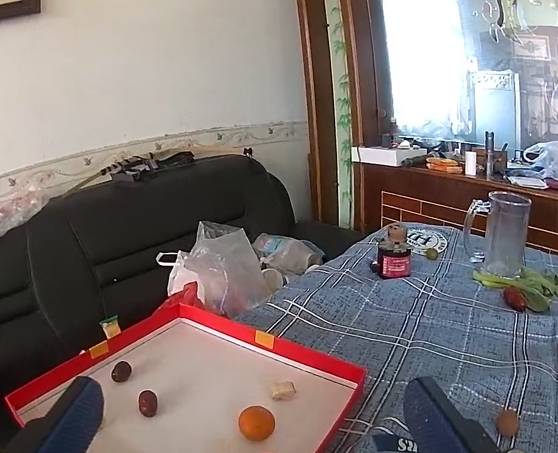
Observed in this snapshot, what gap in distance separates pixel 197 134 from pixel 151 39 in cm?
46.6

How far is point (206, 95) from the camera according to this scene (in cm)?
151.8

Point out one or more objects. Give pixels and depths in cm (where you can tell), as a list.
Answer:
- shallow red box (328, 368): 35.9 cm
- dark jar (394, 258): 58.2 cm
- glass pitcher (504, 234)
- small brown fruit (507, 422): 25.5 cm
- red fruit (519, 296): 46.5 cm

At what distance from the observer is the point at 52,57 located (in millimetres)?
1049

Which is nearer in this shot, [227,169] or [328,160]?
[227,169]

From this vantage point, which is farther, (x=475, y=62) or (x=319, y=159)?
(x=319, y=159)

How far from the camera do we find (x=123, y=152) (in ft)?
4.274

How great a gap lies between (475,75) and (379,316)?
1.196m

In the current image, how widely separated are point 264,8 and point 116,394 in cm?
184.2

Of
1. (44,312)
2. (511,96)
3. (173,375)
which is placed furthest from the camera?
(511,96)

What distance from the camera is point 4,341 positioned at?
78.2cm

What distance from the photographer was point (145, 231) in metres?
1.144

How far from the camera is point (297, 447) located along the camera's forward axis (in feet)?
0.880

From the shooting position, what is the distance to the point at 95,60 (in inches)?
45.89

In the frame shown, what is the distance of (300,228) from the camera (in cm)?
156.9

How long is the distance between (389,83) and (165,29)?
972 mm

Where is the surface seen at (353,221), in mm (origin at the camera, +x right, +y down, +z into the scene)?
(356, -27, 1734)

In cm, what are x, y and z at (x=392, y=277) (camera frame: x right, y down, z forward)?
(19.0, 8.0, 59.0)
